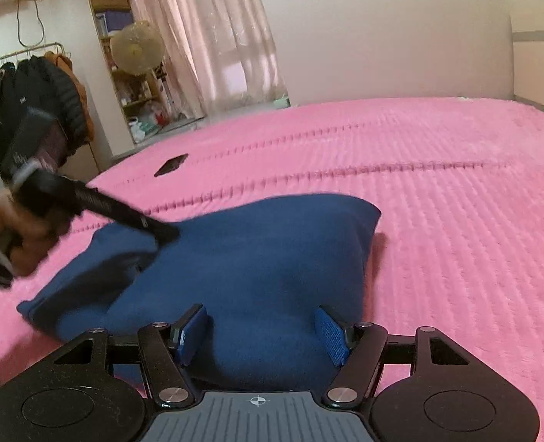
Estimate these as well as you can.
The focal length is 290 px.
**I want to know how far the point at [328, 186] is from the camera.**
Measured from the camera, the point at [328, 186] is 37.1 cm away.

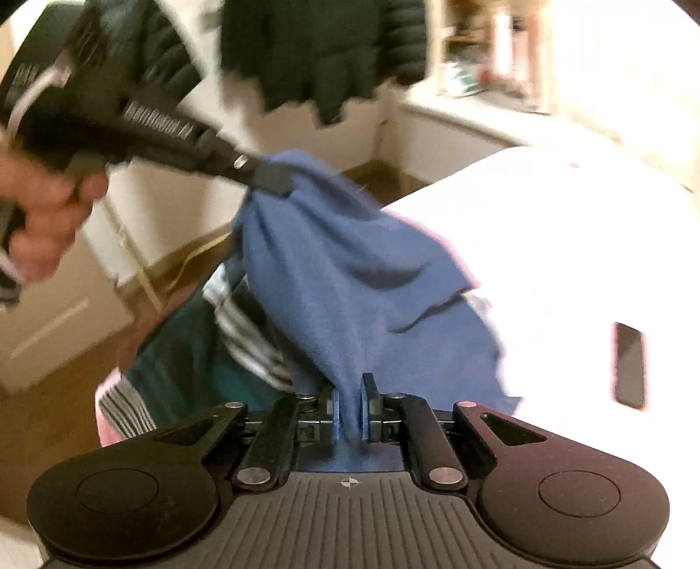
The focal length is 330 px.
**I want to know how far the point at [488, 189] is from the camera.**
Measured from the camera, the point at [488, 189] is 58.9 cm away.

